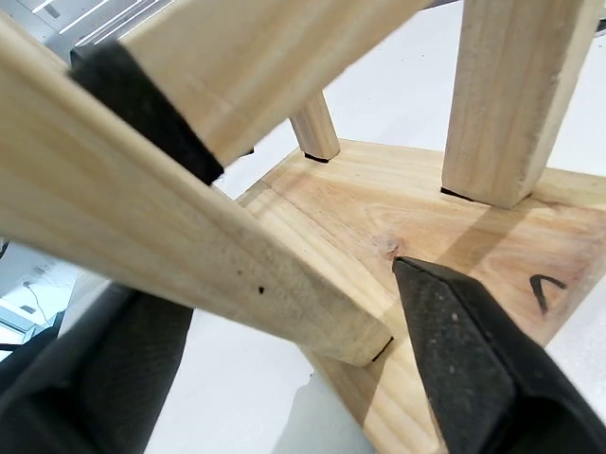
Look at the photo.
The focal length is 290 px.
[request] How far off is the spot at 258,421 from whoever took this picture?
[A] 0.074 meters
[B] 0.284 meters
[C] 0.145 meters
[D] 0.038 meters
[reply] C
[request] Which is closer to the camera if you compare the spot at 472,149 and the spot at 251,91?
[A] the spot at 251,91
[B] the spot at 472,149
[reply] A
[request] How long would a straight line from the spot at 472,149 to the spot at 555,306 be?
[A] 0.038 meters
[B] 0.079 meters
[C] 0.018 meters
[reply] B
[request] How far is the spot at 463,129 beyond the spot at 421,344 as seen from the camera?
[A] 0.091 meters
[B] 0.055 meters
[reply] B
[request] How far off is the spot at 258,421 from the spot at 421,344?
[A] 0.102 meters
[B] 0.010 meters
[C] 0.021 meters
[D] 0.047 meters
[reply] A
